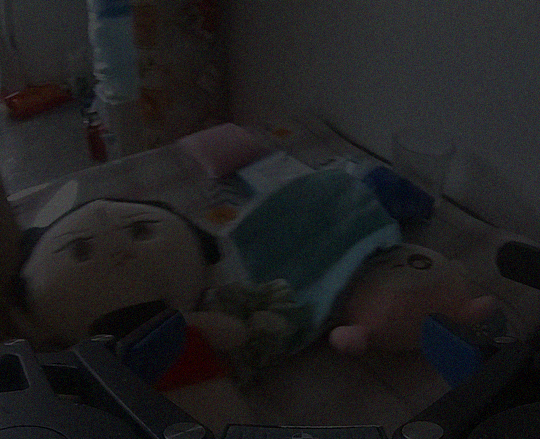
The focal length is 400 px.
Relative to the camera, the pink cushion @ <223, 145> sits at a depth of 20.6 inches.
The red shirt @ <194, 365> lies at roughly 9.1 inches from the camera.
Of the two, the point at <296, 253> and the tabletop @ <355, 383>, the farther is the point at <296, 253>.
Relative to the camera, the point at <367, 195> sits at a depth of 12.9 inches.
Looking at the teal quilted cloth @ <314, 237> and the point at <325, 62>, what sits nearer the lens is the teal quilted cloth @ <314, 237>.
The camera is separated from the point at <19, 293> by 9.3 inches.
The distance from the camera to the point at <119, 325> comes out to 8.9 inches.
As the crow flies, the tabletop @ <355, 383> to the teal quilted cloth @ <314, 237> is 4.9 inches.
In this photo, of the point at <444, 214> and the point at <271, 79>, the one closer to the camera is the point at <444, 214>.
